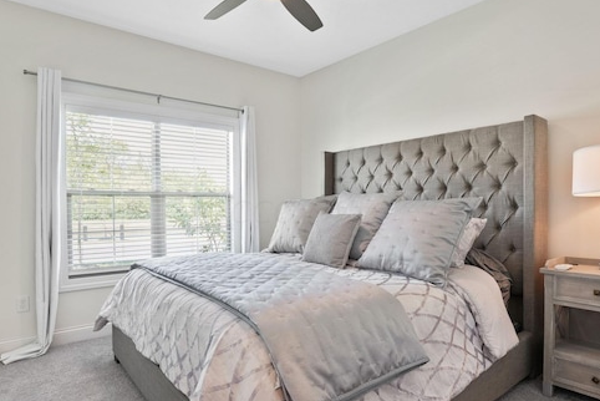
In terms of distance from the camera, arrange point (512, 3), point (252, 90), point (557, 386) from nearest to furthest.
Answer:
point (557, 386)
point (512, 3)
point (252, 90)

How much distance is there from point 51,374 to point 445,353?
254 cm

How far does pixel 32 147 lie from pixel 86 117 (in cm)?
48

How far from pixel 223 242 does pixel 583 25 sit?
350 cm

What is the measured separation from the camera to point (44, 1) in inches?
115

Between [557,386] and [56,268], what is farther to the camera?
[56,268]

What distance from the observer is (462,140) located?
9.00 feet

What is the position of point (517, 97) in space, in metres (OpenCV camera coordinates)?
(1.56, -0.73, 2.60)

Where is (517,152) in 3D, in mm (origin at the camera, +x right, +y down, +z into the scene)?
(1455, -318, 2418)

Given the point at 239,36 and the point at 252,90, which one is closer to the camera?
the point at 239,36

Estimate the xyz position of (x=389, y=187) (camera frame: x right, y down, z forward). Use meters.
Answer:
(0.80, -0.11, 3.26)

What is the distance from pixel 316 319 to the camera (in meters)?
1.35

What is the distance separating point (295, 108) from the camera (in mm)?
4570

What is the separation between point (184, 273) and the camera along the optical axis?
2.09 m

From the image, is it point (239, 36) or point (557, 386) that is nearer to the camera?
point (557, 386)

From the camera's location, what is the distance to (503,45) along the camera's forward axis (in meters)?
2.68

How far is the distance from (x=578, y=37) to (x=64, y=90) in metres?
3.82

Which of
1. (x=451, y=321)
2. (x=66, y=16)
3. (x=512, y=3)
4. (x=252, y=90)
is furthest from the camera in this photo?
(x=252, y=90)

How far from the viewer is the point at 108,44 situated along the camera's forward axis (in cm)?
332

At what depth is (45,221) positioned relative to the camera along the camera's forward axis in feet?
9.60

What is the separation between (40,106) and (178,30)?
1.29m

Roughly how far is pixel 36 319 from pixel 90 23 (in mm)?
2501

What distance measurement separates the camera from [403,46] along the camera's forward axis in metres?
3.36
